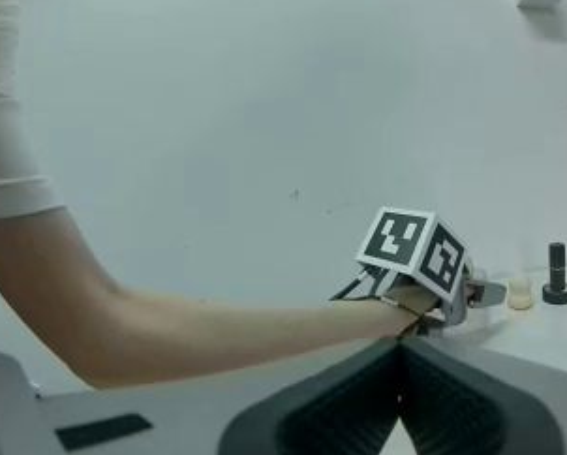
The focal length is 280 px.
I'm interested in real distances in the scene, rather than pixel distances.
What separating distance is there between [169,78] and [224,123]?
16.6cm

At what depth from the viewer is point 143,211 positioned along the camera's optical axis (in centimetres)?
62.1

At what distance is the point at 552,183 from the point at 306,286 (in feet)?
1.703

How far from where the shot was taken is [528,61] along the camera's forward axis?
1.098 ft

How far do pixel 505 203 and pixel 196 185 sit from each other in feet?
1.940

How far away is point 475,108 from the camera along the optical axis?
38.9 cm

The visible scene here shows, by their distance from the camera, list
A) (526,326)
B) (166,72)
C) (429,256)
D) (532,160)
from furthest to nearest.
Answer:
(166,72) > (532,160) > (526,326) > (429,256)

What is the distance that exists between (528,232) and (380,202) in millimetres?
299

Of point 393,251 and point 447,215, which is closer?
point 393,251

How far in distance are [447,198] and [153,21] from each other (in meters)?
0.724

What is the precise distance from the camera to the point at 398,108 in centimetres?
43.5

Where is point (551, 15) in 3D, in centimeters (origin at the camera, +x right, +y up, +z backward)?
(49.1, 42.9, -29.3)

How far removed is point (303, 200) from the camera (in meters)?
0.515

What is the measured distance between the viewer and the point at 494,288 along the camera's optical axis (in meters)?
0.257

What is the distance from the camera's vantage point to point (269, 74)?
497mm

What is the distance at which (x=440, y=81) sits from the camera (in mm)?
402

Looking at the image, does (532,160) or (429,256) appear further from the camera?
(532,160)

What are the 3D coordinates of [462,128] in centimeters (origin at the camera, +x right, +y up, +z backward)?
(30.3, 17.3, -40.4)

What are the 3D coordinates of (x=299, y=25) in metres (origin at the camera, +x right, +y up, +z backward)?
(0.004, 0.371, -0.465)

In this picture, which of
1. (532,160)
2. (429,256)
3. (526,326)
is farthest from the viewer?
(532,160)

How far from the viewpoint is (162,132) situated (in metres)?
0.581

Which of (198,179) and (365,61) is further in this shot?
(198,179)

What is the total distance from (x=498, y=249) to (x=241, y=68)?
1.964 feet
